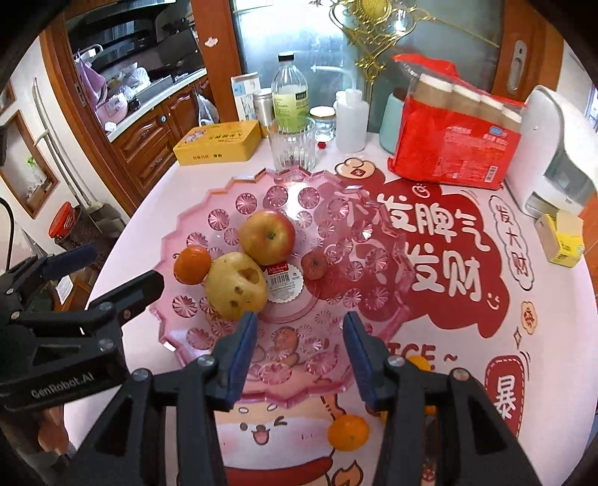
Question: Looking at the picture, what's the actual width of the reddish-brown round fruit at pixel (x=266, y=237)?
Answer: 6.2 cm

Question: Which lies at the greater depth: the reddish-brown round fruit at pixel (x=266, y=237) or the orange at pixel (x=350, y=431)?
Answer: the reddish-brown round fruit

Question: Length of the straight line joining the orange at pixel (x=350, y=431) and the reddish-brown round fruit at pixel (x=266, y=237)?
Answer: 21.6 cm

